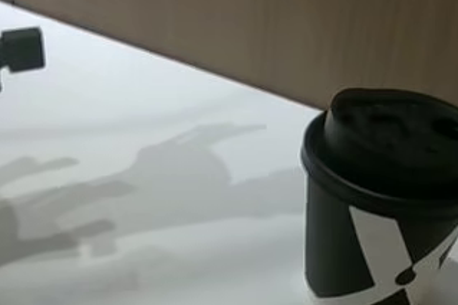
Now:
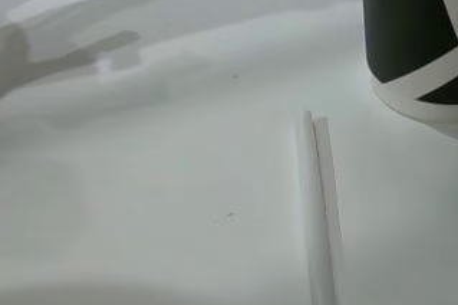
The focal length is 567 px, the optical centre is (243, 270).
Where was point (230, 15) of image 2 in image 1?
[193, 215]
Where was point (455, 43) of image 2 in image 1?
[373, 284]
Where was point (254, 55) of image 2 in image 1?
[213, 255]
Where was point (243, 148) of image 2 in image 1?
out of view
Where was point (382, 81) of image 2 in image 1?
[318, 296]
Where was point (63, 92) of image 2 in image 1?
[49, 272]
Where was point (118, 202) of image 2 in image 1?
out of view
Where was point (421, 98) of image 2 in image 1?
out of view
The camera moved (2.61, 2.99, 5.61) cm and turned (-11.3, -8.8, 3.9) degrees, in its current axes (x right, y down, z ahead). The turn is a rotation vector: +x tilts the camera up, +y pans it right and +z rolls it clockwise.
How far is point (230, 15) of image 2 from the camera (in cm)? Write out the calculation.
In image 1: (193, 215)
Lens distortion: small
With the camera's turn undone = (193, 215) rotated by (11.3, 8.8, -3.9) degrees = (273, 99)
Shift in y = 99 − 15 = 84 px
Pixels from centre = 99 − 270 = -171 px
Depth = (focal length × move down − pixels from centre × move ahead) ÷ shift = (567 × 2.99 − (-171) × 5.61) ÷ 84 = (1695.33 − (-959.31)) ÷ 84 = 2654.64 ÷ 84 = 31.6 cm
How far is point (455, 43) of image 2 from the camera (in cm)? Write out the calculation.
In image 1: (373, 284)
Lens distortion: small
With the camera's turn undone = (373, 284) rotated by (11.3, 8.8, -3.9) degrees = (469, 156)
Shift in y = 156 − 43 = 113 px
Pixels from centre = 156 − 270 = -114 px
Depth = (focal length × move down − pixels from centre × move ahead) ÷ shift = (567 × 2.99 − (-114) × 5.61) ÷ 113 = (1695.33 − (-639.54)) ÷ 113 = 2334.87 ÷ 113 = 20.7 cm
